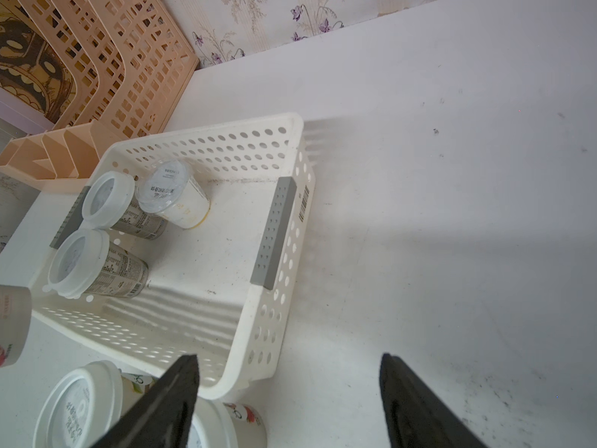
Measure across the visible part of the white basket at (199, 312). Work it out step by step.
Actual size ≈ 21.7 cm
Edge pixels: (136, 367), (246, 120)
Size in pixels = sqrt((246 - 136)^2 + (367 - 120)^2) = 270 px
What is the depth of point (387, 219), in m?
0.238
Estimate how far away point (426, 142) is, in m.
0.256
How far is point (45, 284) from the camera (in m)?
0.289
